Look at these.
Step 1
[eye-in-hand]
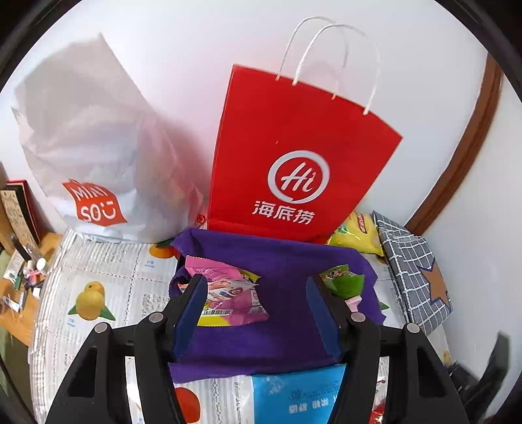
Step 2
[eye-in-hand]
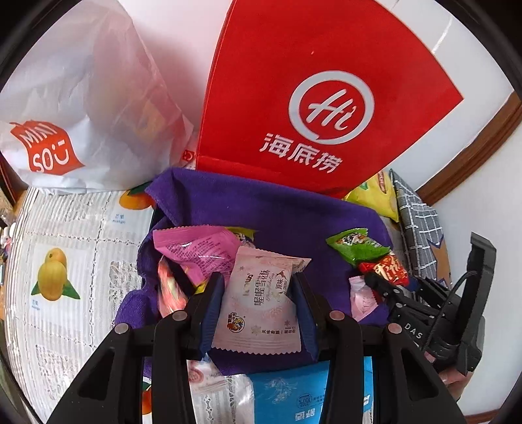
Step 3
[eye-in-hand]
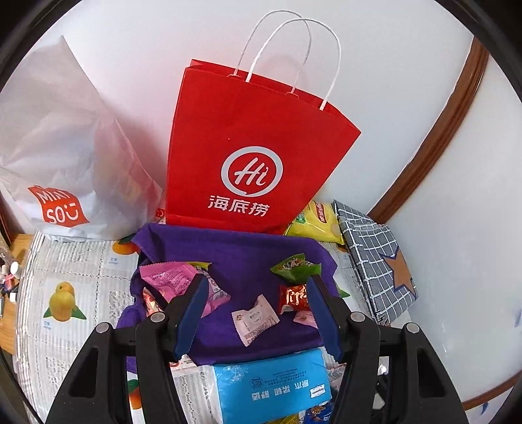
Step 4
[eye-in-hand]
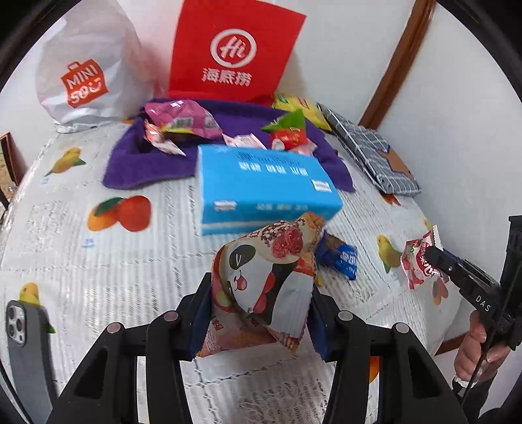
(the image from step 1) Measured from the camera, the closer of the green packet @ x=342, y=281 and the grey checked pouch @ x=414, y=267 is the green packet.
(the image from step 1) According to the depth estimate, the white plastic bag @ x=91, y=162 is 0.14 m from the camera.
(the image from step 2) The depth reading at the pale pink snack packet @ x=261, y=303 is 0.11 m.
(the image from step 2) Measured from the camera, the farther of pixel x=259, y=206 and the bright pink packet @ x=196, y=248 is pixel x=259, y=206.
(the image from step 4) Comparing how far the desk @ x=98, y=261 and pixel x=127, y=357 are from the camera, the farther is the desk @ x=98, y=261.
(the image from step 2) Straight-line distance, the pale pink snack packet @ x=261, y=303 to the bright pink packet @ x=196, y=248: 0.07 m.
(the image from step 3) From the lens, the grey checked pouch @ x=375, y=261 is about 0.47 m away.
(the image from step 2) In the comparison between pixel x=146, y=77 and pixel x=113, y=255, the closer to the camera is pixel x=146, y=77.
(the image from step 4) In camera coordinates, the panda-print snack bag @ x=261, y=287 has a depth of 0.08 m.
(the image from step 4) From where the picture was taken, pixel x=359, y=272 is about 0.23 m away.
